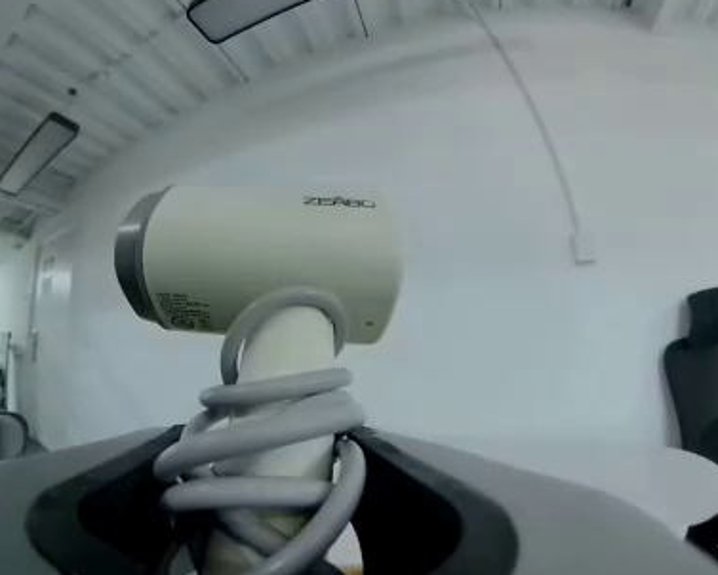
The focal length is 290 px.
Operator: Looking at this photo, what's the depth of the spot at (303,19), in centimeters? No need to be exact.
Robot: About 130 centimeters.
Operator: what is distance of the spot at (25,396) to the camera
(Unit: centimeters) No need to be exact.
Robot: 175 centimeters.
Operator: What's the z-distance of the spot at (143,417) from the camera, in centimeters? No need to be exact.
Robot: About 131 centimeters from the camera.
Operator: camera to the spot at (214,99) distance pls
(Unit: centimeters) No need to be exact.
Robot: Maybe 167 centimeters.
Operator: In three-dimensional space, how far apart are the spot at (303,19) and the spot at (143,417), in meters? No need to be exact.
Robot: Looks like 2.61 meters.
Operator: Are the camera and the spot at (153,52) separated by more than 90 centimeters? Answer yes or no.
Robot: Yes
